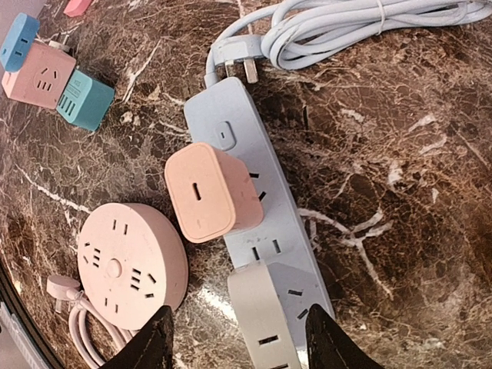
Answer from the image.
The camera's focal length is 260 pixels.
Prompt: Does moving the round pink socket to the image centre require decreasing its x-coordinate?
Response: no

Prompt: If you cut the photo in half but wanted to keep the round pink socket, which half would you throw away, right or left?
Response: right

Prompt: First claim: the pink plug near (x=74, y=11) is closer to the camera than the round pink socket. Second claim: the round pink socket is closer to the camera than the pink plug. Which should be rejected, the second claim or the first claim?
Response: the first claim

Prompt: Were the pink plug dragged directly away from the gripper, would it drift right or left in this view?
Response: left

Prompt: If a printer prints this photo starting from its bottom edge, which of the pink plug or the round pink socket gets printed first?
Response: the round pink socket

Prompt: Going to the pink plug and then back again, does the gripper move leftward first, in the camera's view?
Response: yes

